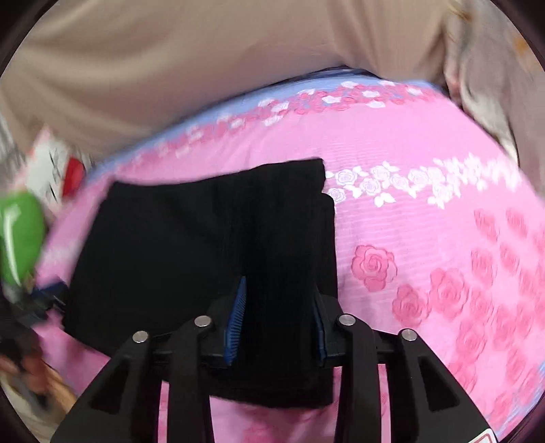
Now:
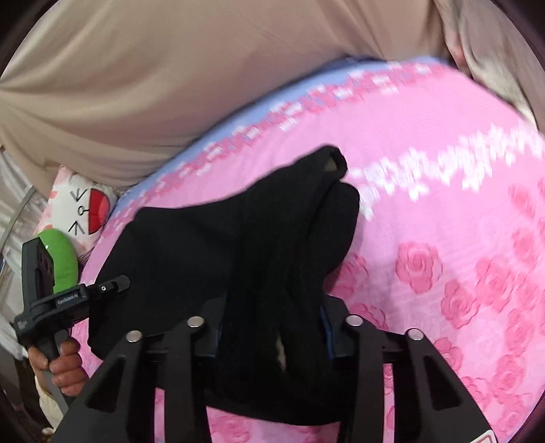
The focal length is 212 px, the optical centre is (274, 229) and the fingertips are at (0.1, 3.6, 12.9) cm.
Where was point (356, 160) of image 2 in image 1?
[330, 164]
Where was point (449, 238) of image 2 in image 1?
[407, 246]
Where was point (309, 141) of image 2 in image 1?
[289, 140]
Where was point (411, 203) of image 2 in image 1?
[375, 209]
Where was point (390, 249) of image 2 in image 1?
[348, 248]
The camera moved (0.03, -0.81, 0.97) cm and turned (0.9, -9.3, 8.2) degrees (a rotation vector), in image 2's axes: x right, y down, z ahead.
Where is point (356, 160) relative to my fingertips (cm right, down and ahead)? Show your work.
In image 1: (330, 164)
Lens distortion: small
Corrected for the turn = (330, 164) rotated by (-0.9, 9.3, -8.2) degrees = (358, 154)
Parallax in y = 154 - 160 = -6 px, too small to triangulate
Depth ≈ 20.6 cm
Right of the camera ≈ 8.9 cm
Down from the camera ≈ -7.4 cm
Offset = (right, down, depth) - fingertips = (8.9, -7.4, 20.6) - (0.1, 3.6, 12.9) = (8.8, -11.0, 7.7) cm
Would closing now pinch that exact spot? no
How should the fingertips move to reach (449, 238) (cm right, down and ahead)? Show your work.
In image 1: (407, 246)
Lens distortion: too large to triangulate
Depth ≈ 11.6 cm
Right of the camera ≈ 13.0 cm
Down from the camera ≈ 0.7 cm
Offset = (right, down, depth) - fingertips = (13.0, 0.7, 11.6) - (0.1, 3.6, 12.9) = (12.9, -2.9, -1.3) cm
Would closing now pinch that exact spot? no
